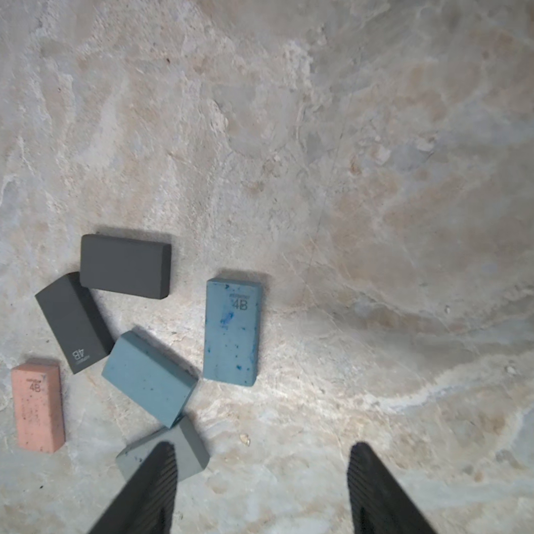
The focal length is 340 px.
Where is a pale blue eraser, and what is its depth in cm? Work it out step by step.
Position in the image: (234, 298)
Opposite edges: (227, 382), (235, 280)
Apparent span = sqrt((235 - 227)^2 + (382 - 280)^2) = 102 px
Real span: about 4.5 cm
Depth = focal length * real span / apparent span = 340 * 4.5 / 102 = 15.0 cm
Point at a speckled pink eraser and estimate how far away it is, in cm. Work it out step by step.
Position in the image: (35, 380)
Opposite edges: (34, 364), (41, 451)
Apparent span = sqrt((41 - 34)^2 + (451 - 364)^2) = 87 px
Real span: about 4.6 cm
Depth = focal length * real span / apparent span = 340 * 4.6 / 87 = 18.0 cm
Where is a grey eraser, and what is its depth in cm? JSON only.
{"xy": [190, 441], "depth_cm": 16.9}
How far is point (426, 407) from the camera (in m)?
0.149
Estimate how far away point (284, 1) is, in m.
0.143
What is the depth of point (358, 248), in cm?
14.8
